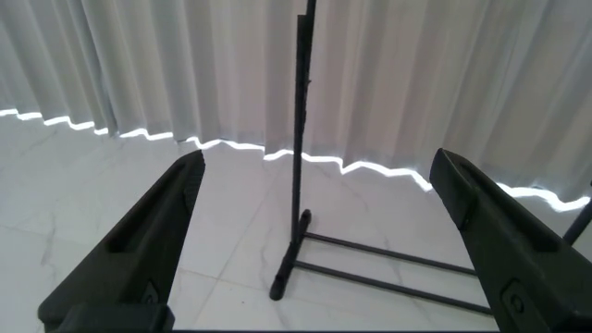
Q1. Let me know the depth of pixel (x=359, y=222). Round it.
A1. 1.2 m

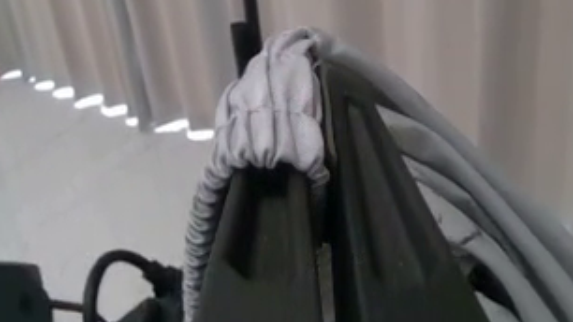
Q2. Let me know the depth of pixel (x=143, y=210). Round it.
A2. 1.8 m

